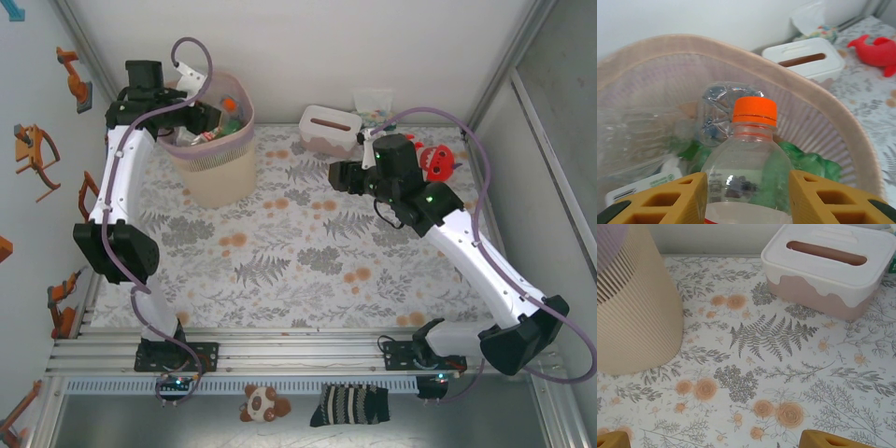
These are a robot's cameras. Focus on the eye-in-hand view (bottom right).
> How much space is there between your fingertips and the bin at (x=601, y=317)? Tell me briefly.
308 millimeters in a straight line.
